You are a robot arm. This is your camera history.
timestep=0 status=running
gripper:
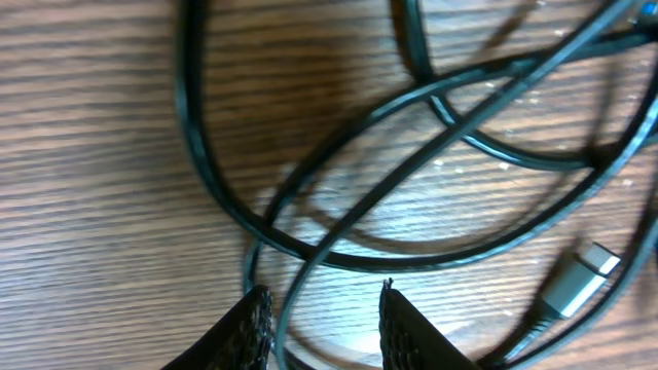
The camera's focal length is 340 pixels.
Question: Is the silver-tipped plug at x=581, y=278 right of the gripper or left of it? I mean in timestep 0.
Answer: right

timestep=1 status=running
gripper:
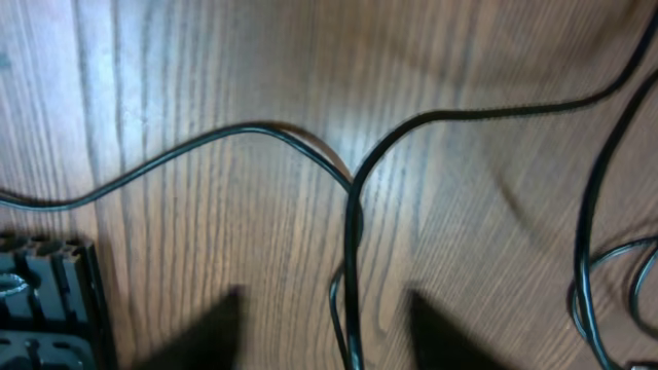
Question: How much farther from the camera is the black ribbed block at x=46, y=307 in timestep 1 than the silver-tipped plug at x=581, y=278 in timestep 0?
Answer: 95 millimetres

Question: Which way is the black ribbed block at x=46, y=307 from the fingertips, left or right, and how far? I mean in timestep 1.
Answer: left 177 millimetres

